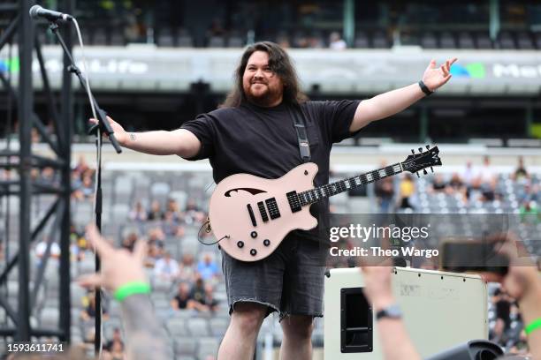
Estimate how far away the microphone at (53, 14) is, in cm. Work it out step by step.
Edges: (29, 10), (73, 18)
Physical size across the line of sight ≈ 22.1 cm
Size in pixels = √((73 − 29)² + (18 − 10)²) = 45 px
Focal length ≈ 1300 px
Distance from the camera = focal length × physical size / size in pixels = 1300 × 22.1 / 45 = 638.4 cm
